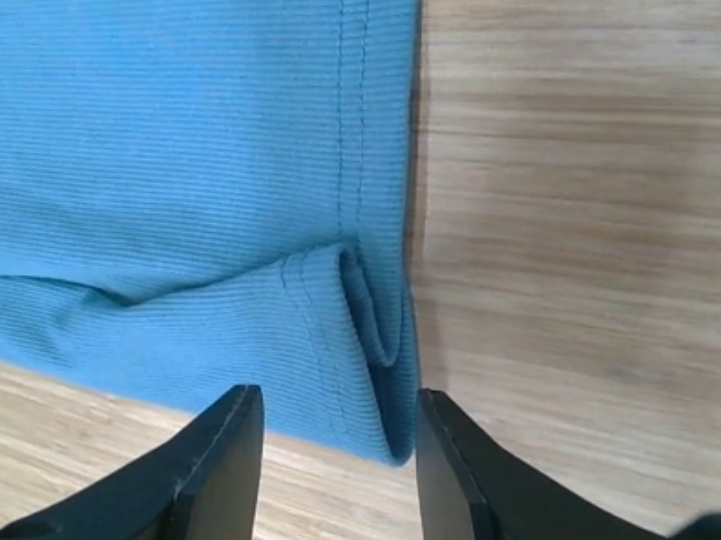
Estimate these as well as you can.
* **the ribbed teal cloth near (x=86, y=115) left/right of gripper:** Left
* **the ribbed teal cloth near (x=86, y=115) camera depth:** 19.4 cm
